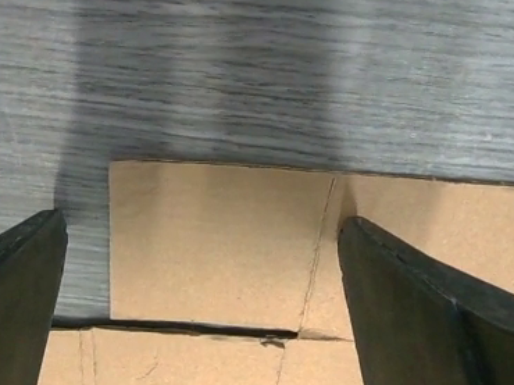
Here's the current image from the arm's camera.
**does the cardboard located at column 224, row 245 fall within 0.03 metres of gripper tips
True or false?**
True.

